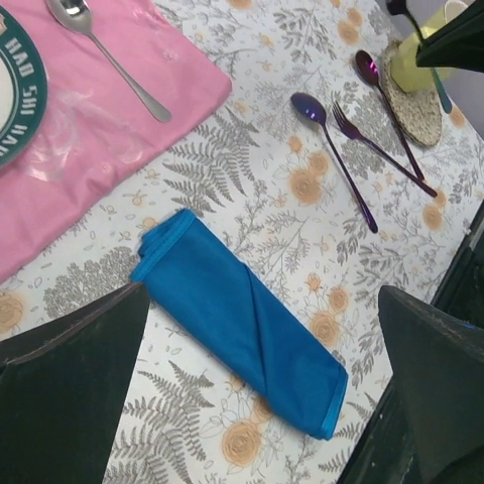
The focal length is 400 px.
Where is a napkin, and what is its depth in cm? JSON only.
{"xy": [189, 271], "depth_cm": 36.9}
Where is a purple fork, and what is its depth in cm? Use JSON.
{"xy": [348, 128], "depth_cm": 53.6}
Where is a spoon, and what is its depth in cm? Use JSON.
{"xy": [304, 103], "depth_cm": 50.1}
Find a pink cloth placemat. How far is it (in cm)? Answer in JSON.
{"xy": [99, 135], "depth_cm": 36.8}
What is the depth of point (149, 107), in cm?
40.8
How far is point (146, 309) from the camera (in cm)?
15.2
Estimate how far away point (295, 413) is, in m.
0.38
